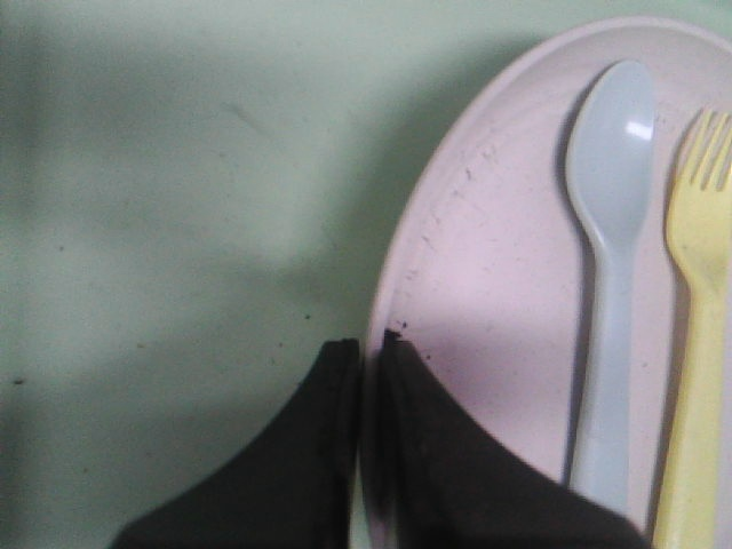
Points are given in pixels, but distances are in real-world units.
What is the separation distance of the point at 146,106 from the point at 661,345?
0.548 feet

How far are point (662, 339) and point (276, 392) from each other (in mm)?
127

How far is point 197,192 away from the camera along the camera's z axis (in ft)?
0.430

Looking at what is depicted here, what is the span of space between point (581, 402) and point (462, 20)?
12.1 cm

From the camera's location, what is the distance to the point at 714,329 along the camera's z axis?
0.182 m

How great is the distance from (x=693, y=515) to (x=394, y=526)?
128 mm

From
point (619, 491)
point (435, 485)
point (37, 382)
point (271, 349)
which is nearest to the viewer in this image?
point (435, 485)

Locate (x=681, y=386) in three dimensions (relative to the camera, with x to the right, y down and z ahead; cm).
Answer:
(10.1, 4.4, 18.3)

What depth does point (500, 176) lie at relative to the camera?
0.153m

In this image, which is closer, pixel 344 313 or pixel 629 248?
pixel 344 313

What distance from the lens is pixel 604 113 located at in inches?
6.51

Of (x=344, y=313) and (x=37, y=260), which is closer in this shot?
(x=37, y=260)

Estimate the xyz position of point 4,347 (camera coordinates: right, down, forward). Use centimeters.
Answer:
(-7.1, 1.9, 11.0)

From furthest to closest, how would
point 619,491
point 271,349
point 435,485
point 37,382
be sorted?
point 619,491 → point 271,349 → point 37,382 → point 435,485

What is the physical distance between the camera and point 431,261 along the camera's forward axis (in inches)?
5.57

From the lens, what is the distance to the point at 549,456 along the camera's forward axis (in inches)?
6.35

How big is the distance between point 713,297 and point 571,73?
0.089 meters

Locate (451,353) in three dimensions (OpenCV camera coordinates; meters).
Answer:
(0.022, 0.027, 0.145)

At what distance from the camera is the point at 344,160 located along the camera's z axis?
0.150m

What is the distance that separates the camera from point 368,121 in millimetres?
155

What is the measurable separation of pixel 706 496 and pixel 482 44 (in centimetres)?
15.8

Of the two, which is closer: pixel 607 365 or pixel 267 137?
pixel 267 137

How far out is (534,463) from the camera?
6.23 inches
